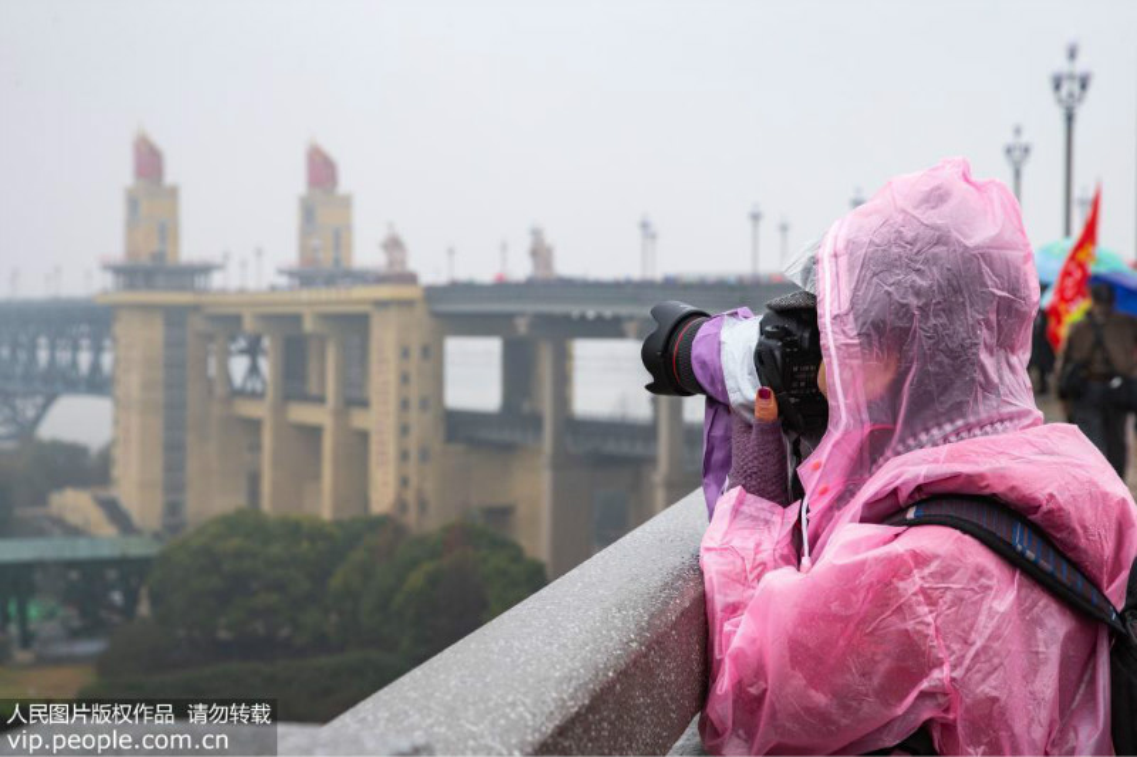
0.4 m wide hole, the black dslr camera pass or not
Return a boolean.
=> true
